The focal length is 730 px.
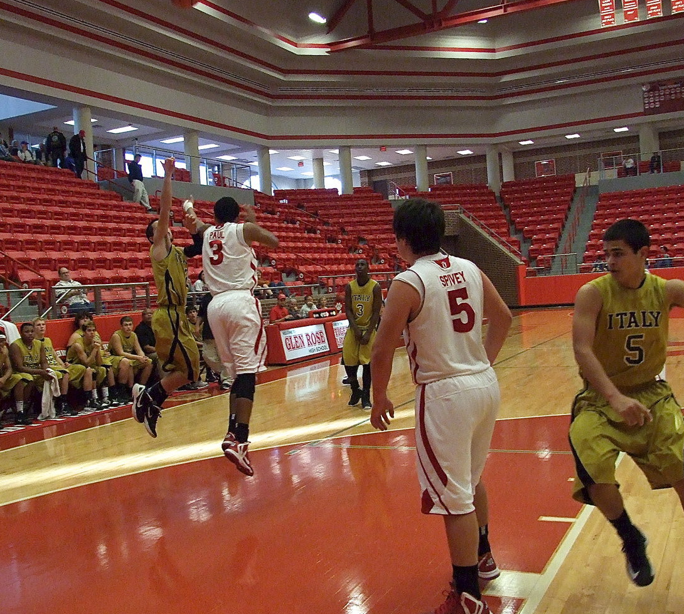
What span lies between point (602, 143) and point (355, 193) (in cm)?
1171

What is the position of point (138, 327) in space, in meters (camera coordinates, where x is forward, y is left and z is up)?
(10.22, 2.84, -0.28)

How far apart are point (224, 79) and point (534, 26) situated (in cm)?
1169

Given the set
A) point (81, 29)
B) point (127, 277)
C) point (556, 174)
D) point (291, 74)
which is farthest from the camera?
point (556, 174)

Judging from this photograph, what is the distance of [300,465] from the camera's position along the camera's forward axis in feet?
18.3

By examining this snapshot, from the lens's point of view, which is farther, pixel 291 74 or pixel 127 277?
pixel 291 74

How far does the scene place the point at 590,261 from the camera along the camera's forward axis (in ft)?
73.9

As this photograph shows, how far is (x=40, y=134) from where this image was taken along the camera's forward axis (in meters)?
26.1

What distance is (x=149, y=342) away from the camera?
33.4ft

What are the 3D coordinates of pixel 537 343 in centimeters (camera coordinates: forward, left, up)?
(1348, -363, -68)

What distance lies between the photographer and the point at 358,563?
3495 mm

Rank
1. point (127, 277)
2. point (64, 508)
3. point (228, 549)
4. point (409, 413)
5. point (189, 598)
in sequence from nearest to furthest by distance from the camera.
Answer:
1. point (189, 598)
2. point (228, 549)
3. point (64, 508)
4. point (409, 413)
5. point (127, 277)

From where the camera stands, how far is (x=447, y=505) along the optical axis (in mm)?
2765

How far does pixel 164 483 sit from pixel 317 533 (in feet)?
5.84

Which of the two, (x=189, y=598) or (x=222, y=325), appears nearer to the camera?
(x=189, y=598)

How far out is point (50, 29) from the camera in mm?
18178

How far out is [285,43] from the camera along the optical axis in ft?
80.9

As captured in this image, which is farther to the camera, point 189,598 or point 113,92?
point 113,92

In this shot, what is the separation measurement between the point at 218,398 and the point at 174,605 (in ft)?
21.1

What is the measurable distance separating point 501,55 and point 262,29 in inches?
372

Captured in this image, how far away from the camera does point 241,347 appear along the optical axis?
16.2 ft

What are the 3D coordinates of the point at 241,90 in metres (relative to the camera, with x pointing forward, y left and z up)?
(25.25, 3.46, 7.48)

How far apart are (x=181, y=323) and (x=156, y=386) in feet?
1.69
